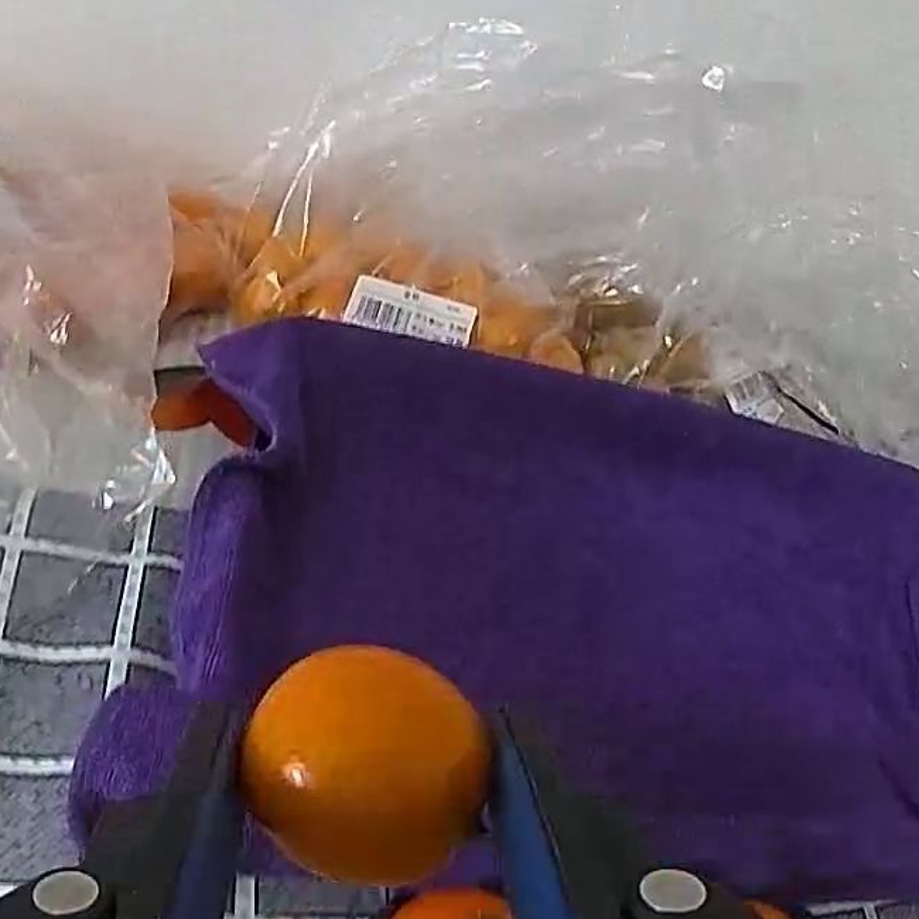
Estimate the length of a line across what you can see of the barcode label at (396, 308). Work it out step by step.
Actual size: about 5.8 cm
Endpoints: (349, 297), (474, 328)
Size in the image = sqrt((474 - 349)^2 + (328 - 297)^2) = 129 px
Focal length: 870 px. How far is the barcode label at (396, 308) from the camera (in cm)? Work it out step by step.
Depth = focal length * actual size / size in the image = 870 * 5.8 / 129 = 39.1 cm
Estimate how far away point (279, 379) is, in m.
0.32
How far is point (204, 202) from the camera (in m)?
0.41
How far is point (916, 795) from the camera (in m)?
0.28
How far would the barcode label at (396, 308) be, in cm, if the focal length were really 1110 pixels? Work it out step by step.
Depth = focal length * actual size / size in the image = 1110 * 5.8 / 129 = 49.9 cm
